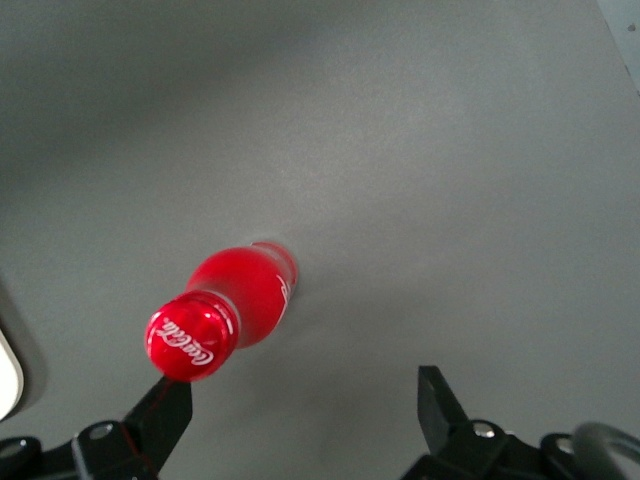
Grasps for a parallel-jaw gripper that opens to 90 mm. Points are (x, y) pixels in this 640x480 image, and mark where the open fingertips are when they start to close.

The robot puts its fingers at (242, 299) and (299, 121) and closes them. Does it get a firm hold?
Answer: No

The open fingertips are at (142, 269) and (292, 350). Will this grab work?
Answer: Yes

